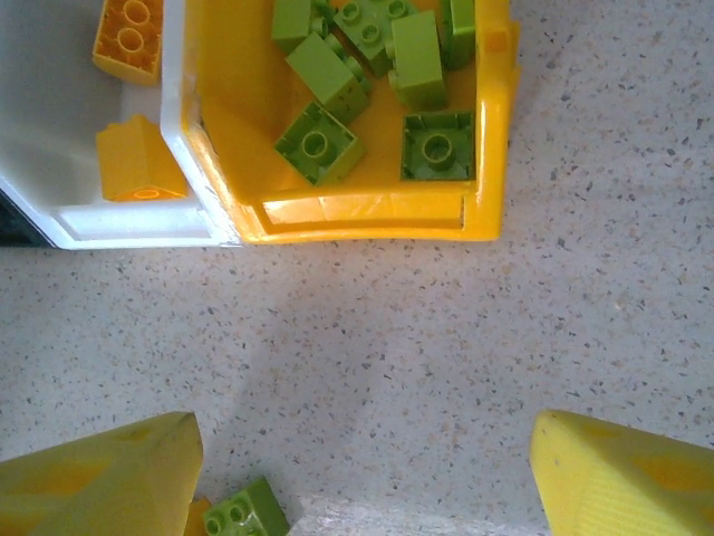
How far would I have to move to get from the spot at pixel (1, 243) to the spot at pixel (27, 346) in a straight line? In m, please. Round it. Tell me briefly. Roughly 0.08 m in a straight line.
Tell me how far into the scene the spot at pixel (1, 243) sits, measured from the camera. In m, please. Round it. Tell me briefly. 0.26 m from the camera.
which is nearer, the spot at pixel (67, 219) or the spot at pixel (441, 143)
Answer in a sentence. The spot at pixel (441, 143) is nearer.
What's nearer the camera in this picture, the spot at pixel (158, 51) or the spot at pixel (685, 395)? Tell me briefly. Looks like the spot at pixel (685, 395).
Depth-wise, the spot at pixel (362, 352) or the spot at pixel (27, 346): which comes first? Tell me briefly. Should be the spot at pixel (362, 352).
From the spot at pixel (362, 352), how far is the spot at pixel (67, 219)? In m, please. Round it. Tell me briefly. ~0.17 m
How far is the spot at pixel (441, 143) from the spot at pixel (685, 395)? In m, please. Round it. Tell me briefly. ~0.15 m
